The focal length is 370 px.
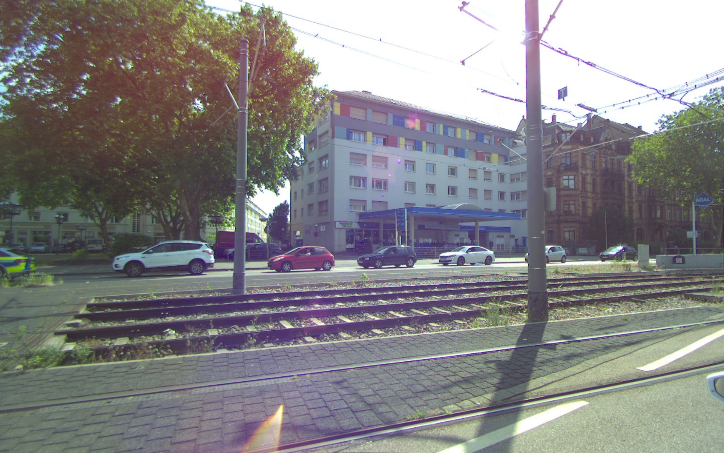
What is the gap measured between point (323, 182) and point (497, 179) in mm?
29195

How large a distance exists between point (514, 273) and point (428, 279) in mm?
5169

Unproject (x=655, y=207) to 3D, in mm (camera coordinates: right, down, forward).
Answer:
(50345, -3702, 64323)

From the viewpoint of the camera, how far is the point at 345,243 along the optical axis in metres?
45.4

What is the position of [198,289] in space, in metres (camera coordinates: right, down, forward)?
(-4.95, 1.72, 11.03)

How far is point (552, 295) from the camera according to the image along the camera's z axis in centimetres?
1141

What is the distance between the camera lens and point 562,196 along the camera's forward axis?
5348 cm

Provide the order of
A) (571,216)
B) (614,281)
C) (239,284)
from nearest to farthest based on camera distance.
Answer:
(239,284), (614,281), (571,216)

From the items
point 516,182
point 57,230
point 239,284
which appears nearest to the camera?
point 239,284

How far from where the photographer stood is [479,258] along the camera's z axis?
91.1 feet

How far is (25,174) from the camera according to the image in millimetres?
21462

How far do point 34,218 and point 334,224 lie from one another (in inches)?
2201

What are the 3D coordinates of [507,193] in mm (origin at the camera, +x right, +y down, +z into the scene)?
(23273, -5550, 60395)

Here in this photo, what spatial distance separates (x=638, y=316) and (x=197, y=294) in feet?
35.0

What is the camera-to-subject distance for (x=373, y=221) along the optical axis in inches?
1869

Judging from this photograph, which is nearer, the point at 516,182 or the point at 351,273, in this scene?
the point at 351,273

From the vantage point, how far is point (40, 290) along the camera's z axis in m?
10.1

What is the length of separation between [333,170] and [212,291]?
34.9 m

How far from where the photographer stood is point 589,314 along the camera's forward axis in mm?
7253

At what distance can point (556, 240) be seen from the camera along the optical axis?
54.6m

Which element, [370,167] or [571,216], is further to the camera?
[571,216]

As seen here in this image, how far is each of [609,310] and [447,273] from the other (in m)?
8.51

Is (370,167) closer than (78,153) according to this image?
No
